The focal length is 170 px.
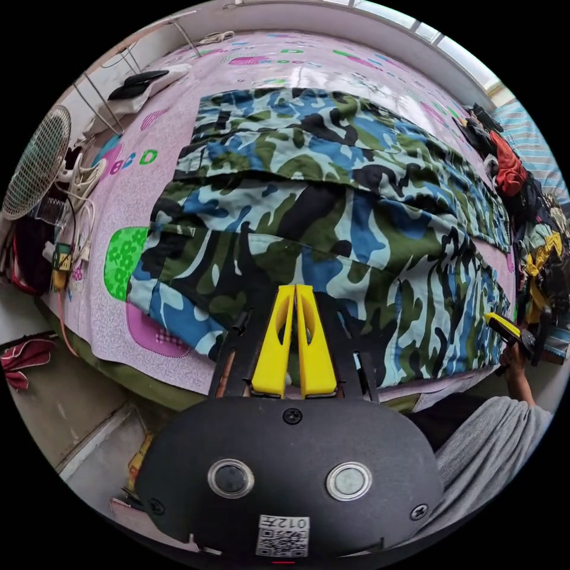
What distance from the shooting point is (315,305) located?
10.1cm

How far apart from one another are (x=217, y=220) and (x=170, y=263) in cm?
7.6

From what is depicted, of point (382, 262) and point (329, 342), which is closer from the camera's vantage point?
point (329, 342)

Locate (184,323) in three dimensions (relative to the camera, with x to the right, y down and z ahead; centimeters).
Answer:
(-11.9, 4.0, 16.7)

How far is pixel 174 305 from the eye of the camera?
165mm

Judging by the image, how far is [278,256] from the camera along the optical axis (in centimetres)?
17.4

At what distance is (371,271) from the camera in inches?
7.12

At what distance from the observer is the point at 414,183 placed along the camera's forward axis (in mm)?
177

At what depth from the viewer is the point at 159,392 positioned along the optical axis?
7.09 inches

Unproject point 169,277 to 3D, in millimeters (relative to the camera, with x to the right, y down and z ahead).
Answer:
(-140, -14, 166)

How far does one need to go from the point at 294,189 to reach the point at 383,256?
13.3 centimetres

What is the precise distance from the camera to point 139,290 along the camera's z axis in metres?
0.152

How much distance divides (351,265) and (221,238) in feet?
0.490

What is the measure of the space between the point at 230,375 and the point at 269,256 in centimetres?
13.1

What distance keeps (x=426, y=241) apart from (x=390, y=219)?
6.4 cm

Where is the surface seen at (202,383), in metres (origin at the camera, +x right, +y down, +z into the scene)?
(-0.115, 0.125, 0.183)

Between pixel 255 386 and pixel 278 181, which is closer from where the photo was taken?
pixel 255 386

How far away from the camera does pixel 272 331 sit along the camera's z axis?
85mm

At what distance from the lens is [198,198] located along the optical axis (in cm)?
16.7

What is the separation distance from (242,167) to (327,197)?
108mm

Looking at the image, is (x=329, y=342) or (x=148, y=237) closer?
(x=329, y=342)
